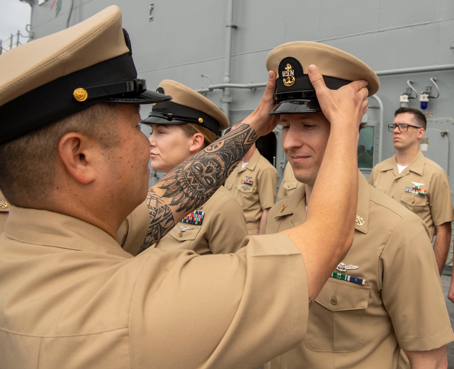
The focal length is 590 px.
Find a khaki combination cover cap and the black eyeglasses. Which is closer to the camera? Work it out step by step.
Khaki combination cover cap: pixel (298, 77), depth ≈ 144.4 cm
Black eyeglasses: pixel (401, 127), depth ≈ 275.1 cm
Depths: 144.4 < 275.1
Answer: khaki combination cover cap
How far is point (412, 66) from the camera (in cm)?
326.9
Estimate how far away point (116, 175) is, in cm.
115.2
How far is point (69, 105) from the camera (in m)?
1.100
